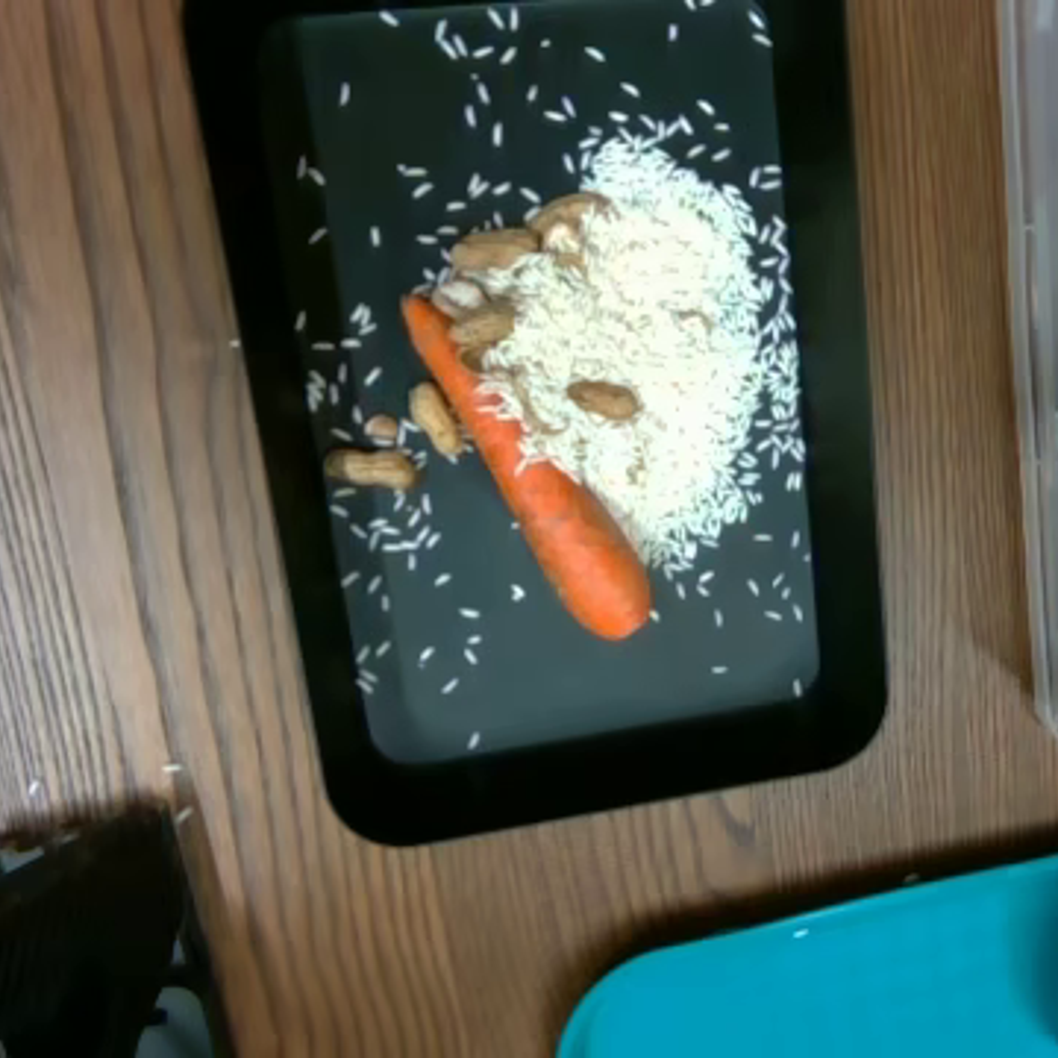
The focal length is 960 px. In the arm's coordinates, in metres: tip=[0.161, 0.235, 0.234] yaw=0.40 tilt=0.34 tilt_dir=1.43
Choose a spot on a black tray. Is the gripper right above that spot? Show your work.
Black tray: pixel (733, 700)
Spot straight below the gripper: (505, 518)
Gap right in the picture ≈ 0.084 m
Gap up in the picture ≈ -0.070 m
Picture right, in the arm's axes = (cos(yaw), sin(yaw)) = (cos(0.40), sin(0.40)) = (0.921, 0.389)
Picture up, in the arm's axes = (-sin(yaw), cos(yaw)) = (-0.389, 0.921)
Move = gap right × picture right + gap up × picture up = 0.084 × (0.921, 0.389) + (-0.070) × (-0.389, 0.921) = (0.105, -0.032) m
Goal = tip + move = (0.161, 0.235) + (0.105, -0.032) = (0.266, 0.203) m
Distance to move = √(0.105² + (-0.032)²) = 0.110 m
Lined up (within 0.02 m)? 0.110 ≥ 0.02, so no
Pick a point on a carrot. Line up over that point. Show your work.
Carrot: pixel (589, 562)
Spot straight below the gripper: (505, 518)
Gap right in the picture ≈ 0.026 m
Gap up in the picture ≈ -0.012 m
Picture right, in the arm's axes = (cos(yaw), sin(yaw)) = (cos(0.40), sin(0.40)) = (0.921, 0.389)
Picture up, in the arm's axes = (-sin(yaw), cos(yaw)) = (-0.389, 0.921)
Move = gap right × picture right + gap up × picture up = 0.026 × (0.921, 0.389) + (-0.012) × (-0.389, 0.921) = (0.029, -0.001) m
Goal = tip + move = (0.161, 0.235) + (0.029, -0.001) = (0.190, 0.234) m
Distance to move = √(0.029² + (-0.001)²) = 0.029 m
Lined up to begin with (within 0.02 m)? 0.029 ≥ 0.02, so no
